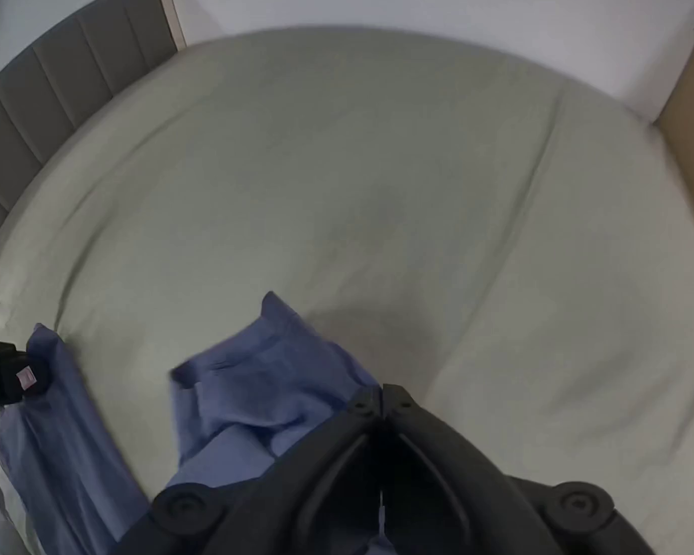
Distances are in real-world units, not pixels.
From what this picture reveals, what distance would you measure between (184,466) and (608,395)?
11.45 inches

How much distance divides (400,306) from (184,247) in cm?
18.8

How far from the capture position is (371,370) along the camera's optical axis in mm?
166

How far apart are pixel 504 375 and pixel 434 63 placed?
1.497ft

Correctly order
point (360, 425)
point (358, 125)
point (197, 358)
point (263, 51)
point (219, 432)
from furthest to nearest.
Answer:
point (263, 51) → point (358, 125) → point (197, 358) → point (219, 432) → point (360, 425)

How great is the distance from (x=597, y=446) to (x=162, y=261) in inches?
14.50

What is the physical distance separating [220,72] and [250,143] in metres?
0.33

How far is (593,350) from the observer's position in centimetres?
14.9

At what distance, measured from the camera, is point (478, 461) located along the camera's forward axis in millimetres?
59

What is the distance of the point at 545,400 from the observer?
141 millimetres

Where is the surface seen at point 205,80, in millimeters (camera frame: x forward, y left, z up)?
(424, 285, 374)

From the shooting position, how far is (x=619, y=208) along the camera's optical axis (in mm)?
201

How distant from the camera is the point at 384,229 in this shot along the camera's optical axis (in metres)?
0.21

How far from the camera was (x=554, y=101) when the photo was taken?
0.985 ft

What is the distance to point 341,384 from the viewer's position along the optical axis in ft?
0.49

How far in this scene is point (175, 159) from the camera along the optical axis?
11.52 inches

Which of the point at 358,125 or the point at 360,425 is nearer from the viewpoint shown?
the point at 360,425

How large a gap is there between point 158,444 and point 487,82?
557 mm

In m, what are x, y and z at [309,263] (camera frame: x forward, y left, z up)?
(0.203, 0.027, 0.010)

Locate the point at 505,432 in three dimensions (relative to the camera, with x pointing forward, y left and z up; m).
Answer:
(0.137, -0.093, -0.095)

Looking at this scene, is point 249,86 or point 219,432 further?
point 249,86

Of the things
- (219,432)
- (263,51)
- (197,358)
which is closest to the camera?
(219,432)

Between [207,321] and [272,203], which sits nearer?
[207,321]
